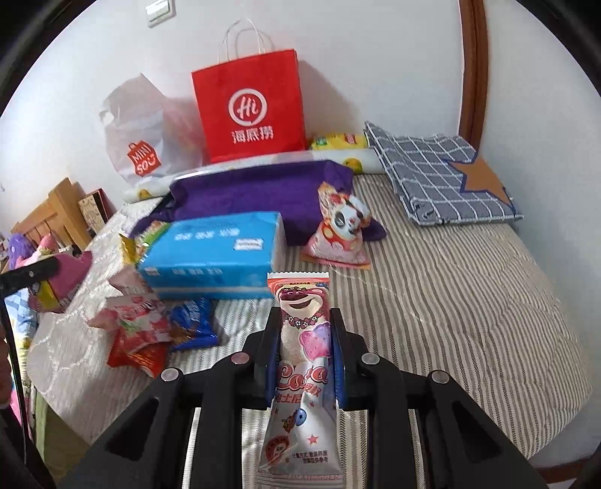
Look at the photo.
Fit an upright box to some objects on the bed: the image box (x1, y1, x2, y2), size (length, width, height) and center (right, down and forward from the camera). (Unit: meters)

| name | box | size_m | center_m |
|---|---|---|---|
| blue snack packet | [169, 298, 219, 351] | [0.053, 0.051, 0.017] | [-0.108, 0.080, 0.200] |

